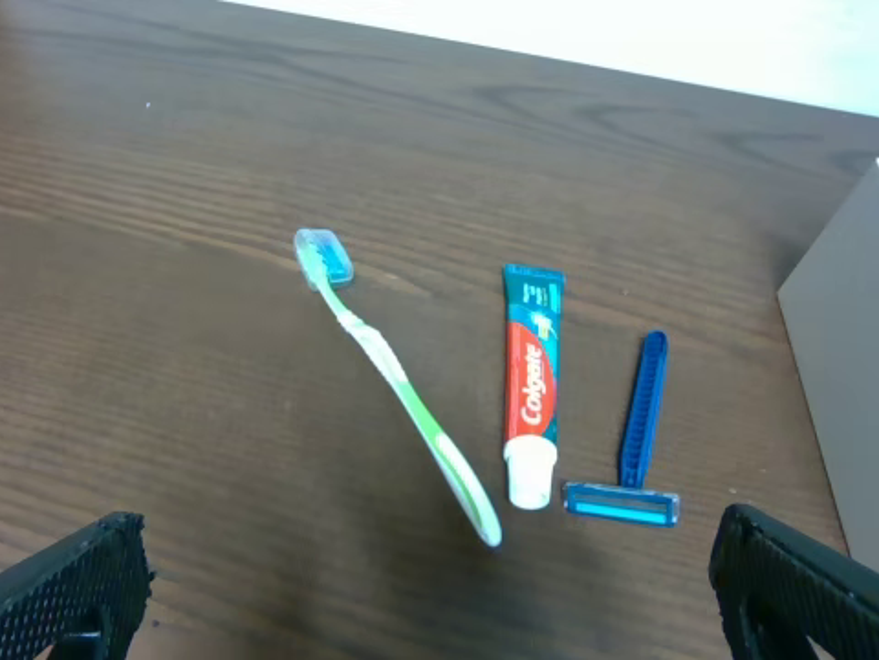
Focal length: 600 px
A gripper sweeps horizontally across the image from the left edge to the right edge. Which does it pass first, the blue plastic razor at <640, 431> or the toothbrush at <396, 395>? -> The toothbrush
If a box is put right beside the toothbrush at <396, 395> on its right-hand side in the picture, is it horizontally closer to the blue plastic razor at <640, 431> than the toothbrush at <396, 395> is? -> Yes
